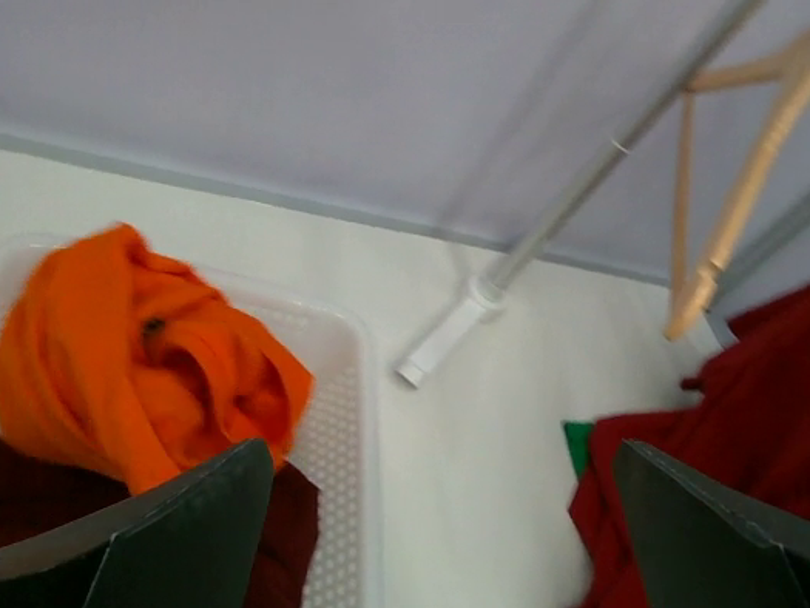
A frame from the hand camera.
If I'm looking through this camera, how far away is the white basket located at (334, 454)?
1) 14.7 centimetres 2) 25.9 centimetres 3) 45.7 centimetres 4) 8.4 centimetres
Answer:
3
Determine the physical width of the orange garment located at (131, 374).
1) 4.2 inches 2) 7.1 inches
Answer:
2
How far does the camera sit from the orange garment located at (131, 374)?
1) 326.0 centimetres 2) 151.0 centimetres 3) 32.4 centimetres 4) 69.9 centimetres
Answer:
3
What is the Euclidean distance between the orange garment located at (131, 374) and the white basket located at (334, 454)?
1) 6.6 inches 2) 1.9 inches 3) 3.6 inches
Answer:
1
